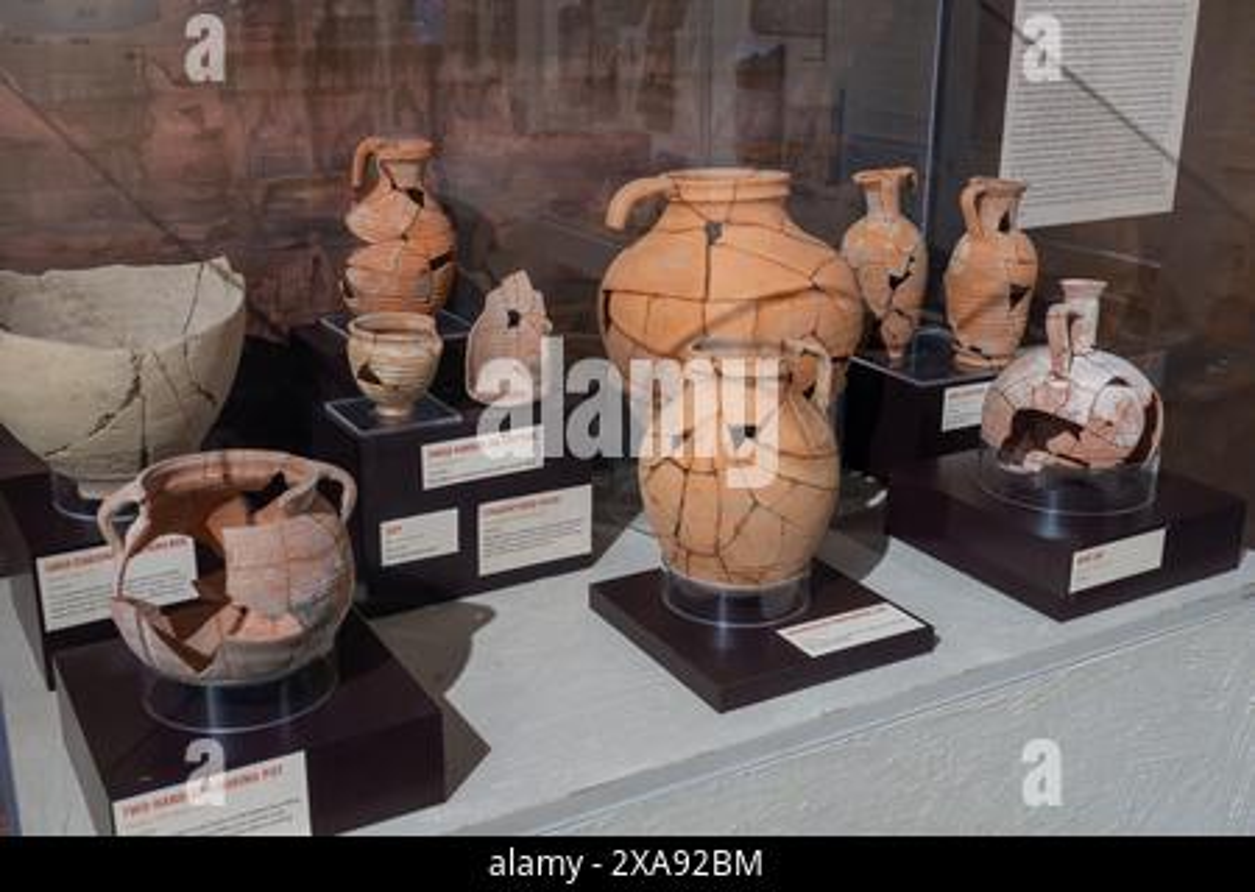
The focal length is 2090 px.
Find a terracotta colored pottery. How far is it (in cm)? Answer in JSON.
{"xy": [723, 271], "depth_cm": 194.0}
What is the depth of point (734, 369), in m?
1.77
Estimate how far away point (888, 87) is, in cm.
256.6
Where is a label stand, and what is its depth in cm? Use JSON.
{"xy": [308, 748], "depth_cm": 159.8}
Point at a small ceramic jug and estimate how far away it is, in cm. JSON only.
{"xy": [991, 277], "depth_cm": 219.6}
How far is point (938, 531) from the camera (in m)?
2.09
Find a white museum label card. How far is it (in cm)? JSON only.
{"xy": [224, 804], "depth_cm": 158.2}
